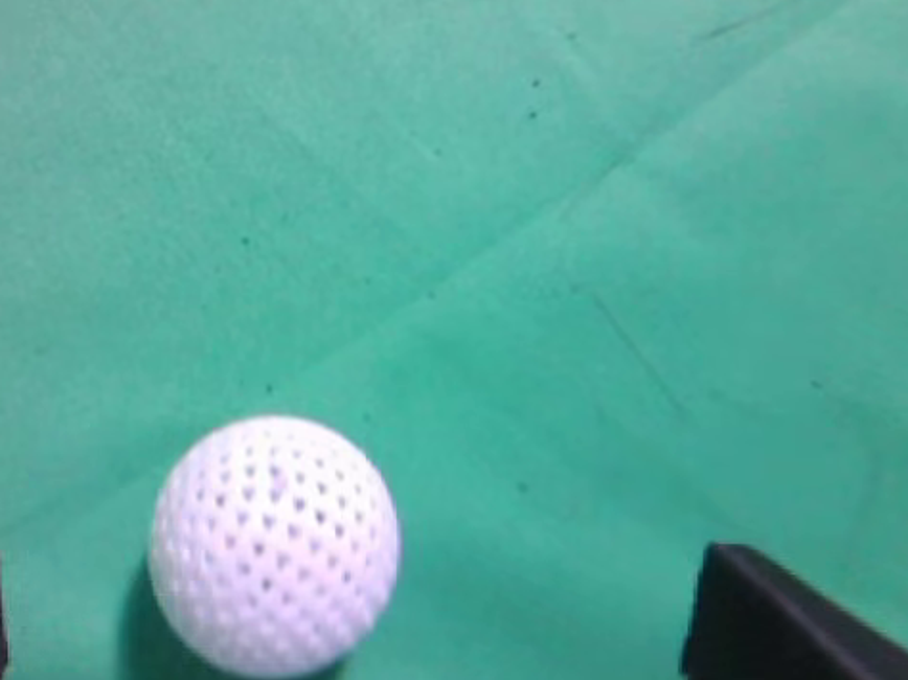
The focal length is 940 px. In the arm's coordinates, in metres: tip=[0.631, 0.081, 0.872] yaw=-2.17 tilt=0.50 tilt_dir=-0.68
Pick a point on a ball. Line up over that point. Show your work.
Ball: at (272, 558)
Spot straight below the gripper: (347, 600)
Gap right in the picture ≈ -0.011 m
Gap up in the picture ≈ 0.006 m
Picture right, in the arm's axes = (cos(yaw), sin(yaw)) = (cos(-2.17), sin(-2.17)) = (-0.564, -0.826)
Picture up, in the arm's axes = (-sin(yaw), cos(yaw)) = (0.826, -0.564)
Move = gap right × picture right + gap up × picture up = -0.011 × (-0.564, -0.826) + 0.006 × (0.826, -0.564) = (0.011, 0.006) m
New position = tip + move = (0.631, 0.081) + (0.011, 0.006) = (0.642, 0.087) m
Length of the move = √(0.011² + 0.006²) = 0.013 m
Lined up already (within 0.02 m)? 0.013 < 0.02, so yes
